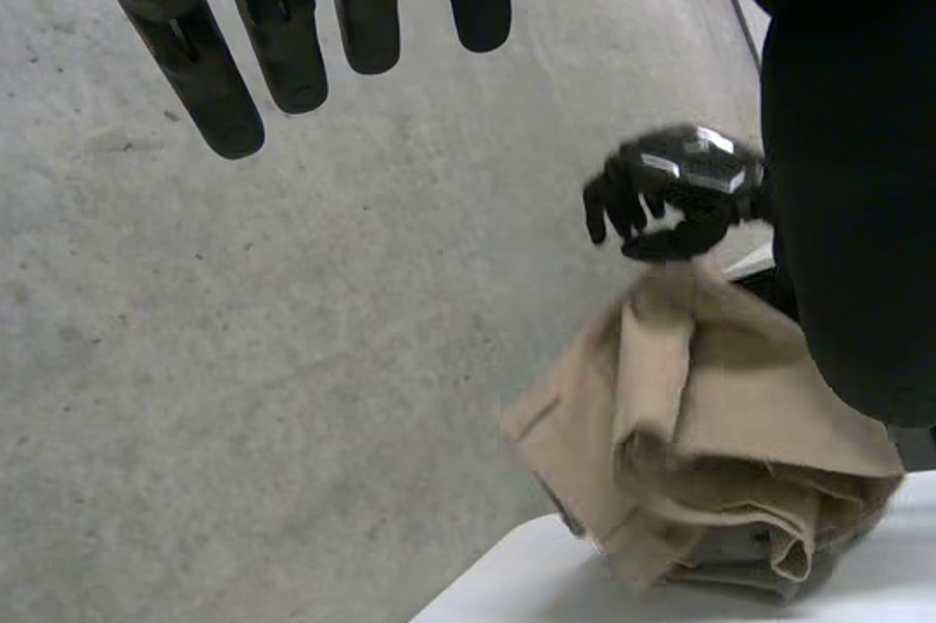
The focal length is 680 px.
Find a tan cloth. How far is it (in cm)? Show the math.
Position in the image: (708, 443)
Endpoints: (586, 329), (814, 558)
Size in pixels = √((814 - 586)² + (558 - 329)²) = 323 px
Real size ≈ 24.1 cm
Depth = focal length × real size / size in pixels = 680 × 24.1 / 323 = 50.7 cm
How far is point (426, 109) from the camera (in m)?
1.009
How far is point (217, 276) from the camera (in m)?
0.688
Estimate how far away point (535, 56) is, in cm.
128.7
